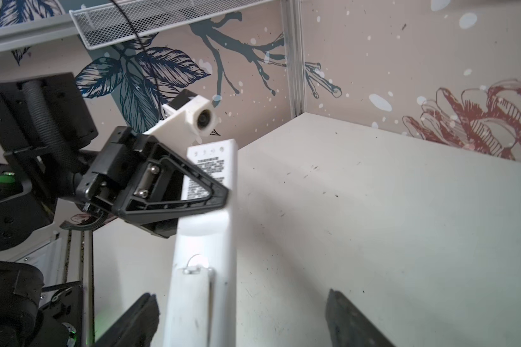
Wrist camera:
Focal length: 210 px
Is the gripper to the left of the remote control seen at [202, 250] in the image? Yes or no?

no

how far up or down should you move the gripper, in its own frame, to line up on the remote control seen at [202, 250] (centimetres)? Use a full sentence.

The gripper's vertical error to the remote control seen at [202, 250], expressed in its own frame, is 2.5 cm down.

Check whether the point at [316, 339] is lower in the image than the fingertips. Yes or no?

Yes.

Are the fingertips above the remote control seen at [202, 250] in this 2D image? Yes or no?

No.

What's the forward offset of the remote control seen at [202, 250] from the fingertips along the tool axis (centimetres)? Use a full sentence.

Measured along the approach axis, the fingertips are short of the remote control seen at [202, 250] by 5.6 cm.

